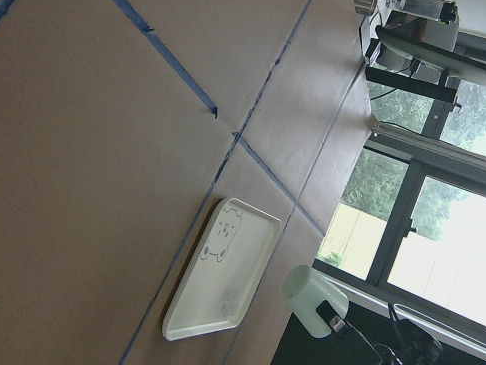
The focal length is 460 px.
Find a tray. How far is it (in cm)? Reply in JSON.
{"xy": [221, 279], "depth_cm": 80.1}
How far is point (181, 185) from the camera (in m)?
0.59
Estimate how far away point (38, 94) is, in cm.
36.4
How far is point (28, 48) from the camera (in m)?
0.34
